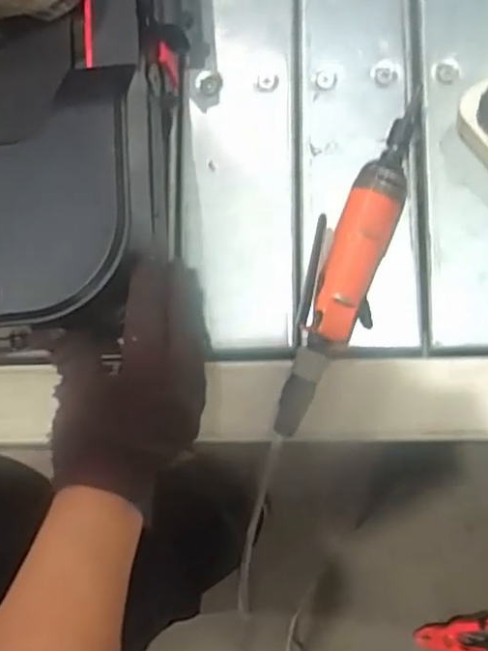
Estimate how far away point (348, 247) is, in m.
0.479
